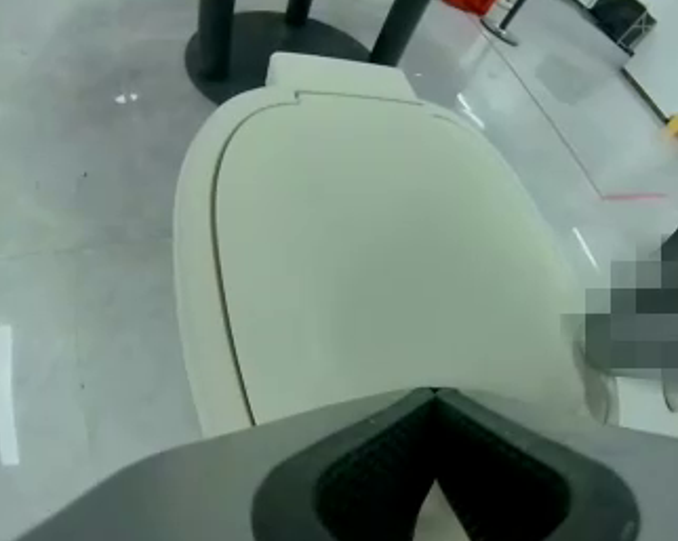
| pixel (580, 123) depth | 125.0 centimetres |
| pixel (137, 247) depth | 50.8 centimetres |
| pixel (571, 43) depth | 229.5 centimetres |
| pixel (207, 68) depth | 64.7 centimetres |
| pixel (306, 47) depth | 81.6 centimetres |
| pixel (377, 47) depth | 64.8 centimetres |
